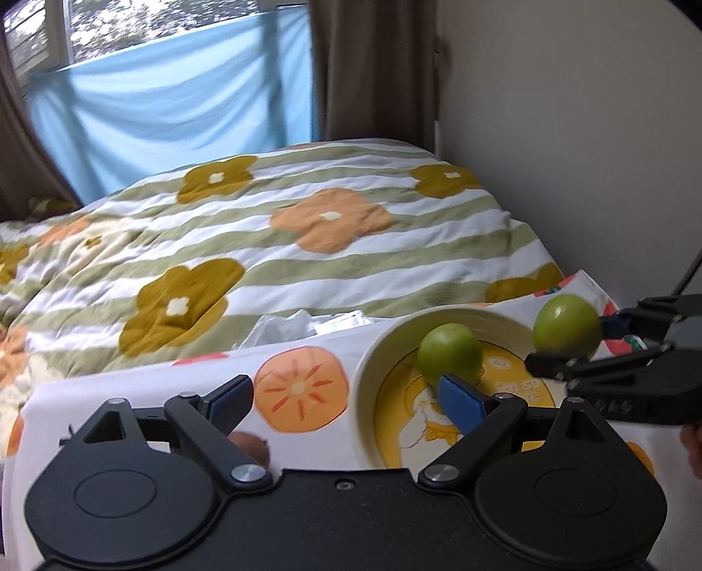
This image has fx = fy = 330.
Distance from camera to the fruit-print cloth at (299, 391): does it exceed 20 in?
no
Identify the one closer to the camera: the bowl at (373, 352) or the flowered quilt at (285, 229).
bowl
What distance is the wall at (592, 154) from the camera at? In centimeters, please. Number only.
59.5
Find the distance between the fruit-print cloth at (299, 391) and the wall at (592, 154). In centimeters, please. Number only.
88.1
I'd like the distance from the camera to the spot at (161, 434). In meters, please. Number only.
0.086
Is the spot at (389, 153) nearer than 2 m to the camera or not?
yes
